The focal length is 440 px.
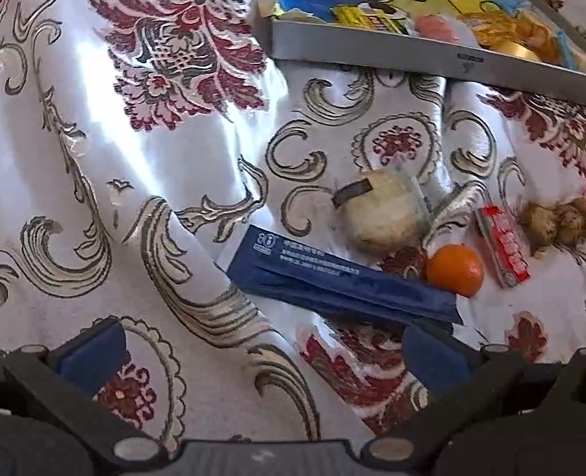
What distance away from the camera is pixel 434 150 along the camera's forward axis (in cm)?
28.4

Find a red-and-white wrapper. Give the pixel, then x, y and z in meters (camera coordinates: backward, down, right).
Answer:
[501, 244], at (-0.278, 0.006, 0.146)

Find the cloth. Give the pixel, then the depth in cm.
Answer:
(85, 138), 20.9 cm

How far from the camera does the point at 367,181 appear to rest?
0.262m

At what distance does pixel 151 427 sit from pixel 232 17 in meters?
0.302

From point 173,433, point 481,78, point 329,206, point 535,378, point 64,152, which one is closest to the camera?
point 535,378

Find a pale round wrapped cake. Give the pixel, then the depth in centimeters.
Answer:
[381, 209], 25.6 centimeters

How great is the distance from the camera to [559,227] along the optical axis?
28.4cm

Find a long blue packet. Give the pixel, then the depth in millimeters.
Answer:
(343, 279), 236 millimeters

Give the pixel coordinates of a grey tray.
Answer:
(437, 54)

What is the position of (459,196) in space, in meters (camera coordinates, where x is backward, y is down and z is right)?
(-0.271, -0.026, 0.111)

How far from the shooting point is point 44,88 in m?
0.218

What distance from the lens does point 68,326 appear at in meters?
0.188

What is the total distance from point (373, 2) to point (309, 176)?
0.276 m

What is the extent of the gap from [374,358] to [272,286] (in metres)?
0.067

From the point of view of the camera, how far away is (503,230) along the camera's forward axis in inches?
11.15

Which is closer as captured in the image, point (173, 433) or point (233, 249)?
point (173, 433)

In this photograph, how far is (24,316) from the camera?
7.01 inches

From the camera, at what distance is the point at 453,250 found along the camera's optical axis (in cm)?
24.6

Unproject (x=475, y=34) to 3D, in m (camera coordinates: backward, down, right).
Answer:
(-0.360, -0.193, 0.179)

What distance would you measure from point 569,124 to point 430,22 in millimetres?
160

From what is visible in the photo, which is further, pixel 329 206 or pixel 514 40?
pixel 514 40
